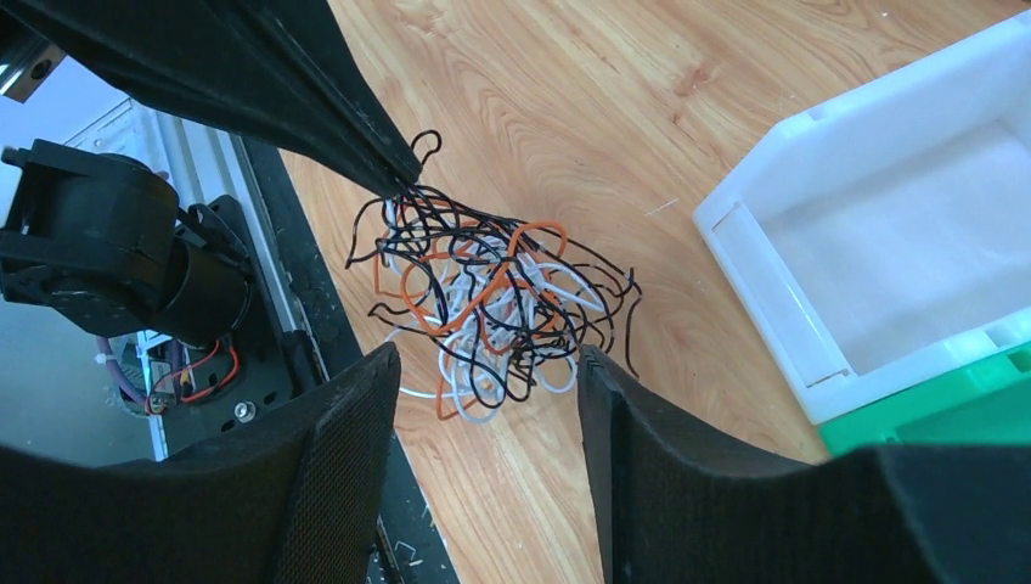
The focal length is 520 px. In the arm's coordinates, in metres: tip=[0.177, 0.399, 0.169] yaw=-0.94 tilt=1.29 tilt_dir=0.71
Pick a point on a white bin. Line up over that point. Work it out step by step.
White bin: at (865, 222)
Where the gripper would land: (579, 435)
Gap right in the image ≈ 0.163 m
Gap up in the image ≈ 0.105 m
Image right, in the arm's axes = (cos(yaw), sin(yaw)) = (cos(-0.94), sin(-0.94)) = (0.590, -0.808)
Image up, in the arm's axes = (-sin(yaw), cos(yaw)) = (0.808, 0.590)
Move = gap right × image right + gap up × image up = 0.163 × (0.590, -0.808) + 0.105 × (0.808, 0.590) = (0.181, -0.070) m
Goal = tip + move = (0.177, 0.399) + (0.181, -0.070) = (0.358, 0.329) m
Length of the move = √(0.181² + (-0.070)²) = 0.194 m
Lined up already (within 0.02 m)? 0.194 ≥ 0.02, so no
